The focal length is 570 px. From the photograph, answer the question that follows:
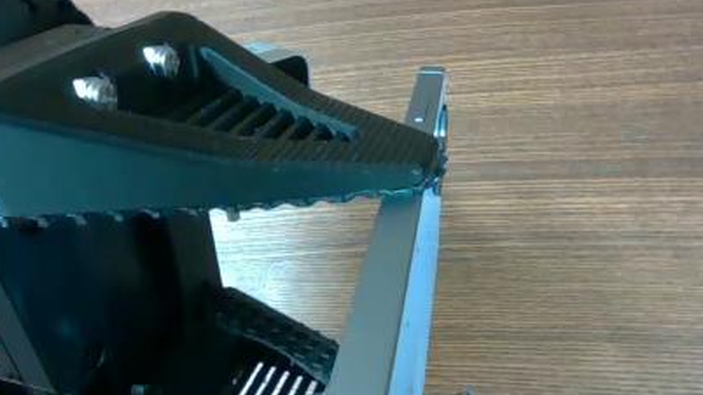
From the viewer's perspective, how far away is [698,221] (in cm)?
32.1

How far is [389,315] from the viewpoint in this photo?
8.8cm

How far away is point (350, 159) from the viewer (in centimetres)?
10.8

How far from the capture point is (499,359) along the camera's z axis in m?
0.320

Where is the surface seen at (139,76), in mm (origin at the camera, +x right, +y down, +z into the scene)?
(-44, -25, 123)

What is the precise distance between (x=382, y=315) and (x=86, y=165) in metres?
0.058

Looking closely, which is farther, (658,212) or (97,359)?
(658,212)

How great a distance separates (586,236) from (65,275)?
290 millimetres

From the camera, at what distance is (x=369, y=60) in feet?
1.383

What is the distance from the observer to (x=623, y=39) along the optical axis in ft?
1.238

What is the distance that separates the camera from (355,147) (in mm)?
111

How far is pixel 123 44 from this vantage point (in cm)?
12.4

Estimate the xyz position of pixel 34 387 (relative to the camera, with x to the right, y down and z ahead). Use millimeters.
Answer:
(-71, 43, 131)

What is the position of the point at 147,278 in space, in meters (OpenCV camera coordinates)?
(-0.058, 0.023, 0.165)

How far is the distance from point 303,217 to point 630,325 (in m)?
0.215

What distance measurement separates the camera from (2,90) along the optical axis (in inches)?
3.90

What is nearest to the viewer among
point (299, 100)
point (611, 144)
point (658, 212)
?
point (299, 100)

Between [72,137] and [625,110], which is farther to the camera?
[625,110]

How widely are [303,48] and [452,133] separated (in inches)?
5.47

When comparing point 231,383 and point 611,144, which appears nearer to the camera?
point 231,383

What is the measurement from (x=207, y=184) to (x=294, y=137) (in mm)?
22

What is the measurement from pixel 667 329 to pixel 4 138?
323 mm

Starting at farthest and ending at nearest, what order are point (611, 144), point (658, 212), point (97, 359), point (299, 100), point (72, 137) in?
1. point (611, 144)
2. point (658, 212)
3. point (97, 359)
4. point (299, 100)
5. point (72, 137)
